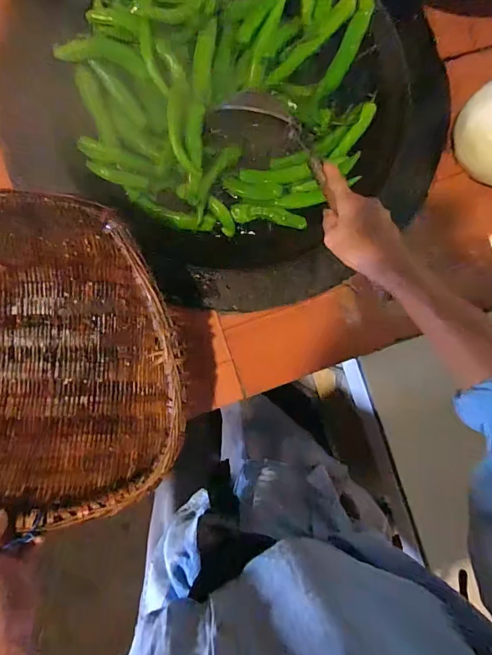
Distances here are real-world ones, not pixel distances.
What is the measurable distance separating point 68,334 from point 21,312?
7.0 cm

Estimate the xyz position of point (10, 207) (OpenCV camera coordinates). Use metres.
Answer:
(-0.296, -0.150, 0.454)

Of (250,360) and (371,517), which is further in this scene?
(250,360)

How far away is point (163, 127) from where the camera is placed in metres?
0.557

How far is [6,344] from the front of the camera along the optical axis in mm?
514

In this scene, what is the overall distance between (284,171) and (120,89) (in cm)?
27.1

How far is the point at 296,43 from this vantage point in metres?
0.584

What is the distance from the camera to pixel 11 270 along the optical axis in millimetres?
496

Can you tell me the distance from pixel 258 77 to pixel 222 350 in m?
0.414

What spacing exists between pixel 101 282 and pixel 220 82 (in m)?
0.352

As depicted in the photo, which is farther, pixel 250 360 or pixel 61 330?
pixel 250 360

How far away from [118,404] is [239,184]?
0.370 m

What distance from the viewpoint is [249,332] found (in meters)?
0.587

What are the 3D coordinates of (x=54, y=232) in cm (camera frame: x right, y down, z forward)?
(-25.4, -12.6, 48.8)

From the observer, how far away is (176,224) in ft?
1.934

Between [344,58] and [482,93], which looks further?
[344,58]

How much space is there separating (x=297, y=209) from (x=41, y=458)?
49.8 centimetres

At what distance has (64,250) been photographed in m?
0.500

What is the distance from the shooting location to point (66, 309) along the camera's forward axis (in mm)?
527

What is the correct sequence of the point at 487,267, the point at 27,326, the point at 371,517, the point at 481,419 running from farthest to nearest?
1. the point at 487,267
2. the point at 27,326
3. the point at 371,517
4. the point at 481,419

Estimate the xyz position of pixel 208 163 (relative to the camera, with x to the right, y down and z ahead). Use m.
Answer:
(-0.062, -0.252, 0.584)

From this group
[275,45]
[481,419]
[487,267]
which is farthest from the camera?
[487,267]

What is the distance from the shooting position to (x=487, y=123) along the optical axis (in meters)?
0.532
